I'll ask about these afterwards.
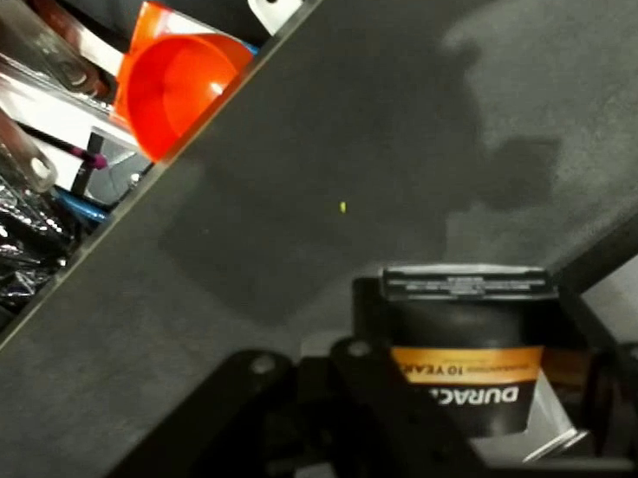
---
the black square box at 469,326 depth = 152 millimeters
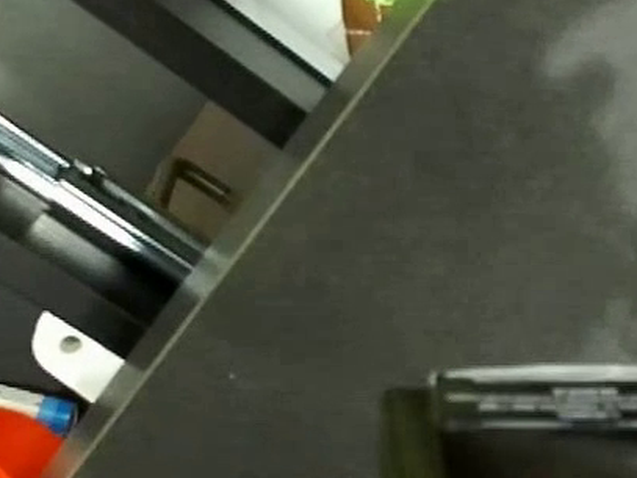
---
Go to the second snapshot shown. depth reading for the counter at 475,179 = 263 millimeters
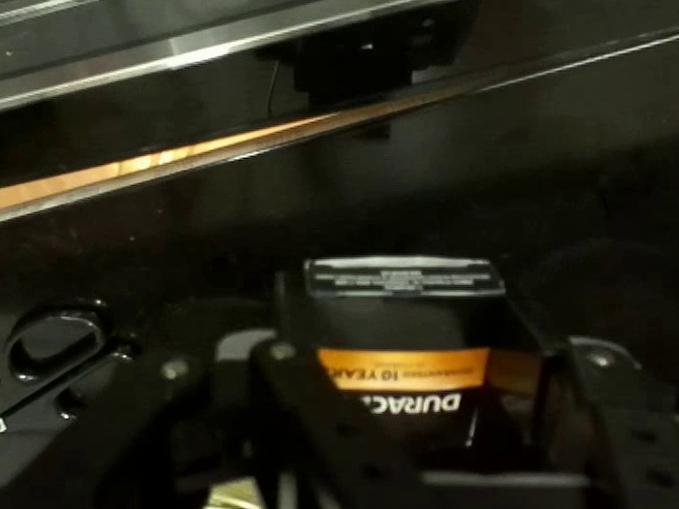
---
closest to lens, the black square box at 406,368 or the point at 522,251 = the black square box at 406,368
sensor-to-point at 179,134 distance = 248 millimeters
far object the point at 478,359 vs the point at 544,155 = the point at 544,155
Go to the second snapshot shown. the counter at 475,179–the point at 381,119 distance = 26 millimeters
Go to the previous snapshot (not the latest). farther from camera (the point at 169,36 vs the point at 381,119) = the point at 169,36
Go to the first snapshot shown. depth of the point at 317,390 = 119 millimeters
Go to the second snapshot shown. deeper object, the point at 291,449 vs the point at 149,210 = the point at 149,210
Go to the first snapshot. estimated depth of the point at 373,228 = 279 millimeters
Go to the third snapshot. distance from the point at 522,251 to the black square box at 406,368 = 133 millimeters
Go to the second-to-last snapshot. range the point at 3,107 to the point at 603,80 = 220 millimeters
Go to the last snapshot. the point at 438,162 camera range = 255 millimeters
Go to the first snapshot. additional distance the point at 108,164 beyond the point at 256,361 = 284 millimeters
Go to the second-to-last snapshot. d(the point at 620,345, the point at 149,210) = 176 millimeters
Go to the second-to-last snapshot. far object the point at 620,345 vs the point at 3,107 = the point at 3,107
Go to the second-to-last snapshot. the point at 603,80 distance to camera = 256 millimeters
